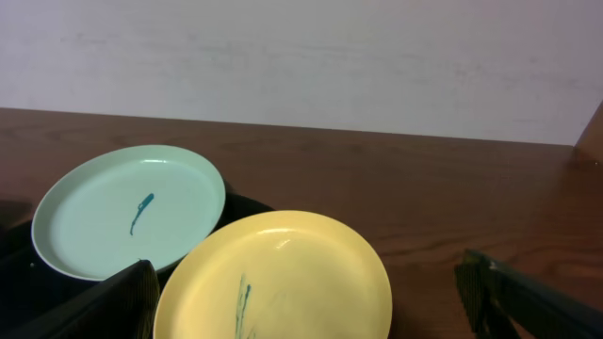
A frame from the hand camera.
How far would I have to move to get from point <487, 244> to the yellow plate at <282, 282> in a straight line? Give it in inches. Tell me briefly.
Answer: Straight-line distance, point <487, 244> to the yellow plate at <282, 282>: 9.8 inches.
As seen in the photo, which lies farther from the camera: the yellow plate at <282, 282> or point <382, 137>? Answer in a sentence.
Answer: Comparing how far the yellow plate at <282, 282> and point <382, 137> are from the camera, the farther is point <382, 137>.
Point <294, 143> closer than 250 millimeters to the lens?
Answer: No
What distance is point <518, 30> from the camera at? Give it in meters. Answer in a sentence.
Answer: The camera is separated from point <518, 30> by 0.529 meters.
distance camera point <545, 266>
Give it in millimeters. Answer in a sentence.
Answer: Point <545, 266> lies at roughly 329 millimeters from the camera.
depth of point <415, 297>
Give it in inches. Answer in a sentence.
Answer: The camera is separated from point <415, 297> by 11.3 inches.
